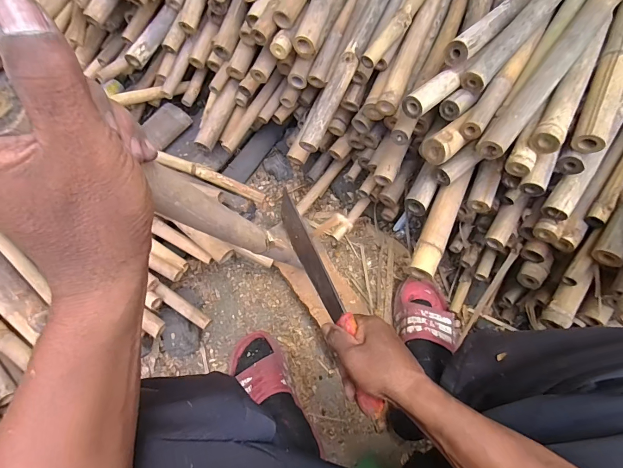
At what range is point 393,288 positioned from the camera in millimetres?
748

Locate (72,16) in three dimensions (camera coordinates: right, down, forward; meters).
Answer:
(-0.479, -0.434, 0.716)

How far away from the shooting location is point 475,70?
48.3 centimetres

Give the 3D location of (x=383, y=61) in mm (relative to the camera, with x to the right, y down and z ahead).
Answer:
(118, -284, 591)

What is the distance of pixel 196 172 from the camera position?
711 millimetres

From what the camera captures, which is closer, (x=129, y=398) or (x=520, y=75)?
(x=129, y=398)

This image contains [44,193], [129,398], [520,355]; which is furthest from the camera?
[520,355]

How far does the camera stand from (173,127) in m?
0.77

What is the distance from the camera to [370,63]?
556 mm

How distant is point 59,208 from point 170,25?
0.71 meters

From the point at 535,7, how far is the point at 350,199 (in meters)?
0.43

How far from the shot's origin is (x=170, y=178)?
24.4 cm

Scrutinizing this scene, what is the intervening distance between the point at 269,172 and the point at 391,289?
0.38 m

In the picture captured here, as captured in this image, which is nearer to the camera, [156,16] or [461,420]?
[461,420]

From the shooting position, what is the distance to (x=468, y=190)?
57.2cm

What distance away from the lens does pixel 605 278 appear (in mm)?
540

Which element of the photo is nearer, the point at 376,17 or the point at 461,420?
the point at 461,420

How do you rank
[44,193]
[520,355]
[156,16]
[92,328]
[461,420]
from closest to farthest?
[44,193] < [92,328] < [461,420] < [520,355] < [156,16]

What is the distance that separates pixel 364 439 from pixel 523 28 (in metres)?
0.71

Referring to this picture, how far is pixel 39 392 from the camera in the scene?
0.18m

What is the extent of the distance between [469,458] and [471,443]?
0.01m

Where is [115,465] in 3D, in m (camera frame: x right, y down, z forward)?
(-0.114, 0.135, 0.209)

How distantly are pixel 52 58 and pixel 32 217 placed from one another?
0.07 meters
